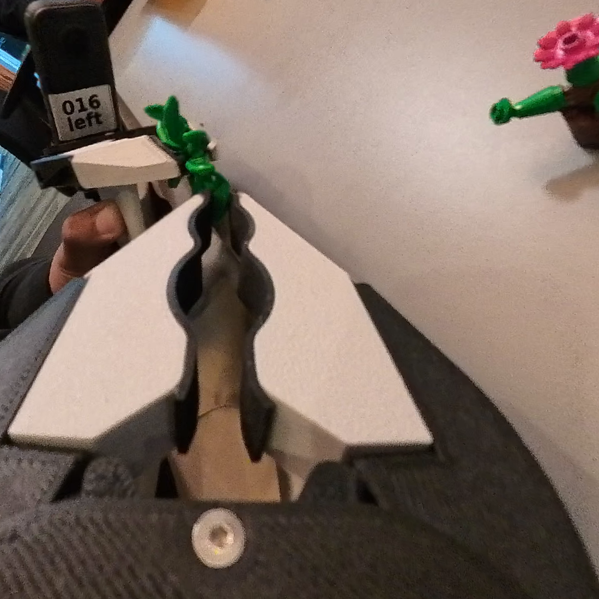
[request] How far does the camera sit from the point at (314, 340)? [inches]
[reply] 3.3
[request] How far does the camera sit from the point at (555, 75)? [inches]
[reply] 6.0
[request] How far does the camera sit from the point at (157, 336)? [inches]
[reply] 3.1
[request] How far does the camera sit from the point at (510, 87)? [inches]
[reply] 6.3
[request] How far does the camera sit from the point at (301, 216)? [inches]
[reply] 8.0
